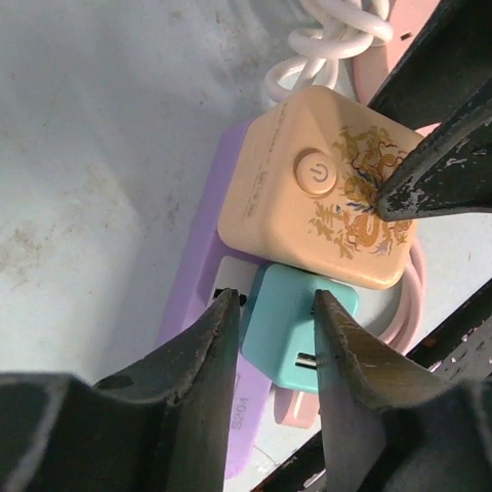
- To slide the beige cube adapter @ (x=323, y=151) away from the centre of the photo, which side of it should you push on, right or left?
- Left.
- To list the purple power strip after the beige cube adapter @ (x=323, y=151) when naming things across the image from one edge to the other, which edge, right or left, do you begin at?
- Right.
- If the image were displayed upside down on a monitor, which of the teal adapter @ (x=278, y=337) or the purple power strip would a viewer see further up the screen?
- The teal adapter.
